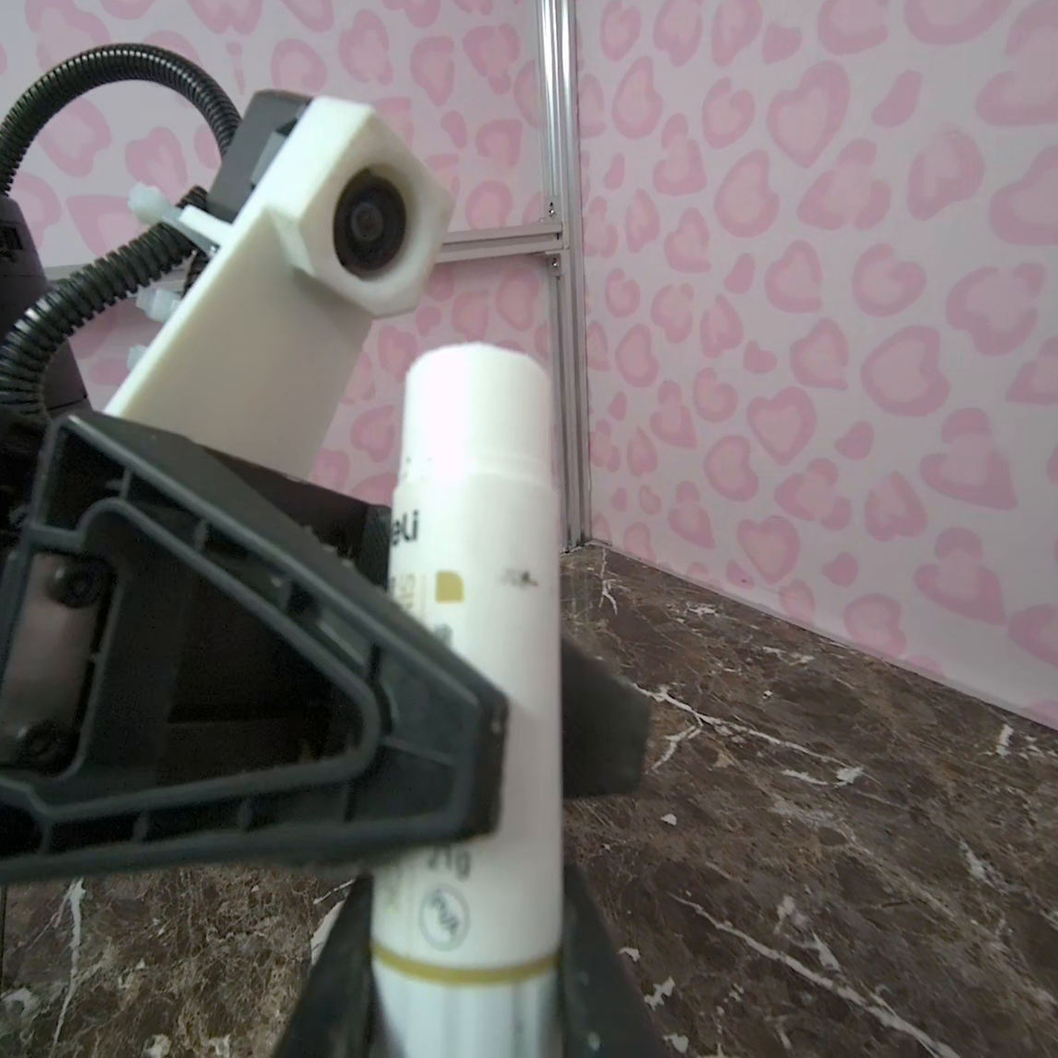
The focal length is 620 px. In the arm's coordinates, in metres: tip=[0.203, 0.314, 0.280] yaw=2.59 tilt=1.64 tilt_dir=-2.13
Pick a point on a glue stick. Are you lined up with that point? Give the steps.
Glue stick: pixel (479, 528)
Going straight down, the gripper lands at: (452, 861)
Offset right in the picture ≈ 0.010 m
Offset up in the picture ≈ 0.006 m
Picture right, in the arm's axes = (cos(yaw), sin(yaw)) = (cos(2.59), sin(2.59)) = (-0.852, 0.524)
Picture up, in the arm's axes = (-sin(yaw), cos(yaw)) = (-0.524, -0.852)
Move = offset right · picture right + offset up · picture up = 0.010 · (-0.852, 0.524) + 0.006 · (-0.524, -0.852) = (-0.012, 0.000) m
Goal = tip + move = (0.203, 0.314) + (-0.012, 0.000) = (0.191, 0.314) m
Length of the move = √((-0.012)² + 0.000²) = 0.012 m
Lined up (within 0.02 m)? 0.012 < 0.02, so yes
